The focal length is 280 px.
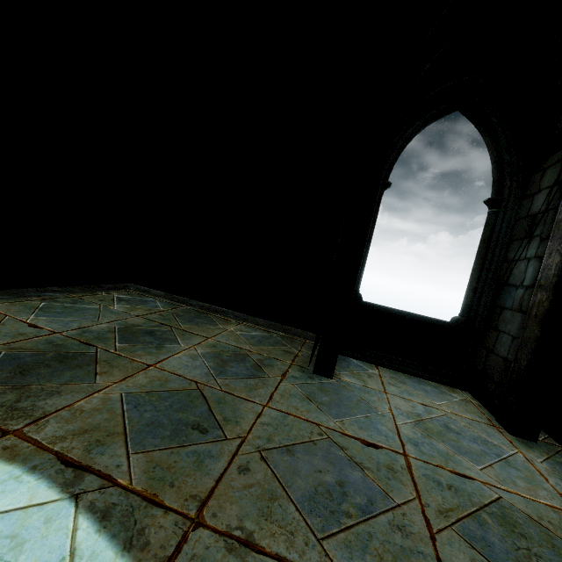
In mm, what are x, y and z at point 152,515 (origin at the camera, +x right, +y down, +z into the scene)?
(-613, 1119, 1339)

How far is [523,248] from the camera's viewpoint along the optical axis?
3.64 m

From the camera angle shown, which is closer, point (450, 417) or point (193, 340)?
point (450, 417)

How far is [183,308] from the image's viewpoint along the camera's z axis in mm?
5254

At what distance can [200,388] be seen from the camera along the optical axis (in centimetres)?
258

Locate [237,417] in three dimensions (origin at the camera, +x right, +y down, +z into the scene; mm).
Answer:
(-350, 1101, 2266)

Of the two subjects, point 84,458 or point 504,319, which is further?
point 504,319

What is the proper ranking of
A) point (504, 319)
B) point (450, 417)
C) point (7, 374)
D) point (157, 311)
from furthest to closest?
1. point (157, 311)
2. point (504, 319)
3. point (450, 417)
4. point (7, 374)

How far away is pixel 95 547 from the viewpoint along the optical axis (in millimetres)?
1159

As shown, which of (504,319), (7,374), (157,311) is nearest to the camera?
(7,374)

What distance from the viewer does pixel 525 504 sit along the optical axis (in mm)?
2004

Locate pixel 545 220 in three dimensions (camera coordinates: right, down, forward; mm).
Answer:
(3191, -725, 3387)

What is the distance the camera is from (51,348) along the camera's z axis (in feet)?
8.87

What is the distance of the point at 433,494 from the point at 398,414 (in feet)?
3.48

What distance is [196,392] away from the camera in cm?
250

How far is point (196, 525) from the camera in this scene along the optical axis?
134 cm

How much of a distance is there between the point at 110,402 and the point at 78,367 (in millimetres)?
649

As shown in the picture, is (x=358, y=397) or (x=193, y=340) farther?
(x=193, y=340)

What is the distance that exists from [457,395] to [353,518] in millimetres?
3110

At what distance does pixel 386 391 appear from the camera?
11.5ft

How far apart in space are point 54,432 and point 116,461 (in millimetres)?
465

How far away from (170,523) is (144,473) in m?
0.34

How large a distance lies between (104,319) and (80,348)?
1.04 meters
